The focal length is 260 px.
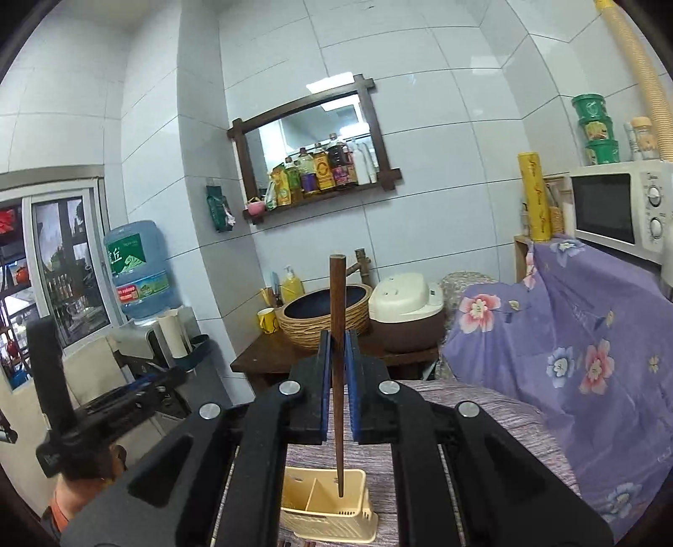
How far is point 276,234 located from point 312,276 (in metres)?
0.285

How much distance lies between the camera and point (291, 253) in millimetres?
1280

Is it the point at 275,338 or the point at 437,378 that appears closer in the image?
the point at 437,378

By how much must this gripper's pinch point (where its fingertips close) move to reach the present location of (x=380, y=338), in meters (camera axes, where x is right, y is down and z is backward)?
(0.137, 0.176, -0.663)

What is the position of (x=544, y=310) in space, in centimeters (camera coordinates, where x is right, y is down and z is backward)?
(70.6, 13.2, -66.6)

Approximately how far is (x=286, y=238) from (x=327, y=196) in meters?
0.320

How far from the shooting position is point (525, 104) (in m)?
0.761

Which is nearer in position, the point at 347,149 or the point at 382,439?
the point at 382,439

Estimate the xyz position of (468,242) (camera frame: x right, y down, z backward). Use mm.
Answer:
(609, -137, -1082)

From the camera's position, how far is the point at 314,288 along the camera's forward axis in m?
1.297

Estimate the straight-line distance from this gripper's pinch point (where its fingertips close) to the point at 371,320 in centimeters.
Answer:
68.1

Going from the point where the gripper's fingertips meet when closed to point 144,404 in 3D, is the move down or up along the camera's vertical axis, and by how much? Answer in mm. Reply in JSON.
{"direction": "down", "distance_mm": 57}

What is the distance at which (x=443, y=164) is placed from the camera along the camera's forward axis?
102.2 cm

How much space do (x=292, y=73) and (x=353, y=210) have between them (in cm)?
82.5

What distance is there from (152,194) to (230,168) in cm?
42.7

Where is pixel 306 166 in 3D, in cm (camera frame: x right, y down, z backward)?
(-13.7, -46.8, -108.5)

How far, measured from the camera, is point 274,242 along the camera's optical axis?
1.287 metres

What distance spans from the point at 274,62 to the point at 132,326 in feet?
4.917

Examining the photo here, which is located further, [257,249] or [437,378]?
[257,249]

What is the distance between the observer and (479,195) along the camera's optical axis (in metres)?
1.017

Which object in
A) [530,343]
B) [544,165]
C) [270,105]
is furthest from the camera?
[270,105]

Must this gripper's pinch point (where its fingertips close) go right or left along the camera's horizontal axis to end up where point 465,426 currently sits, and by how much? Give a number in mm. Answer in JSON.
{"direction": "right", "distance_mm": 36}

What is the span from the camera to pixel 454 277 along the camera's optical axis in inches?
40.06

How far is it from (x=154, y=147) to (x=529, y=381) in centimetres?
170.7

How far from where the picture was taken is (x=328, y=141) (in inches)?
42.93

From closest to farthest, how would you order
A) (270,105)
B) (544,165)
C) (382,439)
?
(382,439), (544,165), (270,105)

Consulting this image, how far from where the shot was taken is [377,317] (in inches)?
30.12
